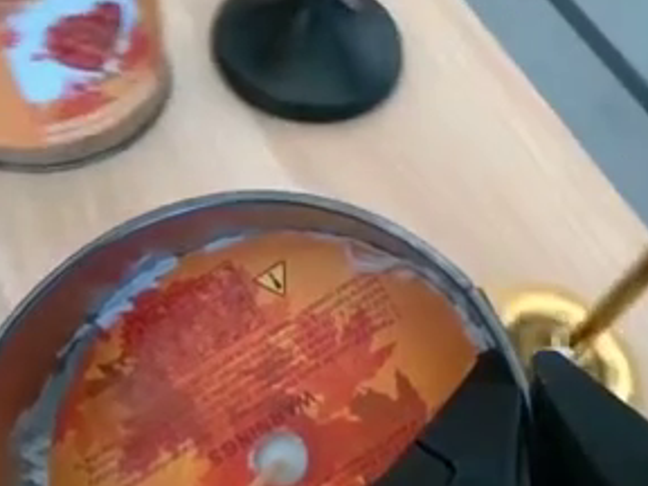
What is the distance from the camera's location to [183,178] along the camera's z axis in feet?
0.789

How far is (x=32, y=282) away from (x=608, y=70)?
174.9cm

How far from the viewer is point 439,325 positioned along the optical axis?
121 millimetres

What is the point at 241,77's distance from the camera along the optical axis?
0.256 meters

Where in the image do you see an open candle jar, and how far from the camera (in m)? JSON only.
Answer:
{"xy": [208, 388], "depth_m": 0.132}

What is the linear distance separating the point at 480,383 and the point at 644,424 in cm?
2.2

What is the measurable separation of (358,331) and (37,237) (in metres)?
0.132

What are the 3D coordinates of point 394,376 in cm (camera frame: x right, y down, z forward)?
(1.2, 2.3, 12.3)

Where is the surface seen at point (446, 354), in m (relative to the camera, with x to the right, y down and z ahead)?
(0.021, 0.019, 0.120)

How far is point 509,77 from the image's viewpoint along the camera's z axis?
0.281 meters

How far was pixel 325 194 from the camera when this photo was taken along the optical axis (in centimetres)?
24.4

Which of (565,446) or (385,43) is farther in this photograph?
(385,43)

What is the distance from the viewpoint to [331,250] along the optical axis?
0.425ft

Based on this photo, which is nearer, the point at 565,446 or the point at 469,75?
the point at 565,446

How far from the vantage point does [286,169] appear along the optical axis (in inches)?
9.72

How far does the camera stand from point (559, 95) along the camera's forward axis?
65.19 inches

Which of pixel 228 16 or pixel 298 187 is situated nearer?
pixel 298 187

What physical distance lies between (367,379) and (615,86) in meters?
1.762
